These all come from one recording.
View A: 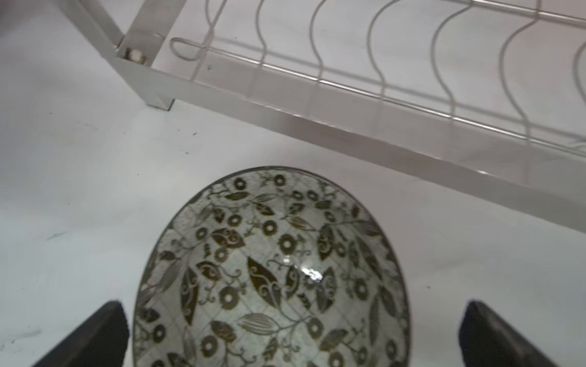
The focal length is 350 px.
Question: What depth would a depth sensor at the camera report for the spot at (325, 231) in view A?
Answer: It's roughly 19.8 cm from the lens.

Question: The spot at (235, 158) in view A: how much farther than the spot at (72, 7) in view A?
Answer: by 8.0 cm

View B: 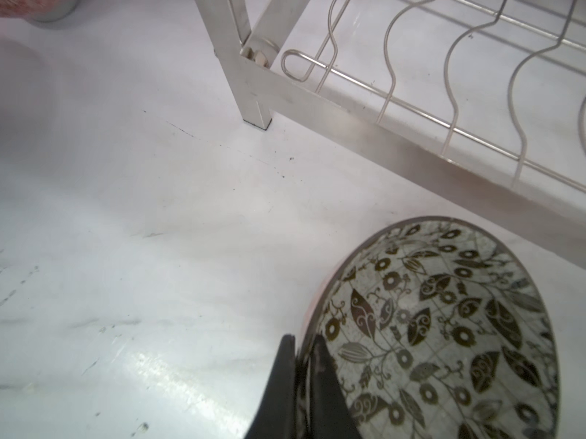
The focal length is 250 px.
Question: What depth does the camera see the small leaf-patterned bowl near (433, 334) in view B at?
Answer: The depth is 13.7 cm.

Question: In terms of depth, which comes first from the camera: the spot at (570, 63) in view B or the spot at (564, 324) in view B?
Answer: That's the spot at (564, 324) in view B.

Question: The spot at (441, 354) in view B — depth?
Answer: Approximately 13.4 cm.

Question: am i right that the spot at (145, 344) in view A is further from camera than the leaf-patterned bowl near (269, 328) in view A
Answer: no

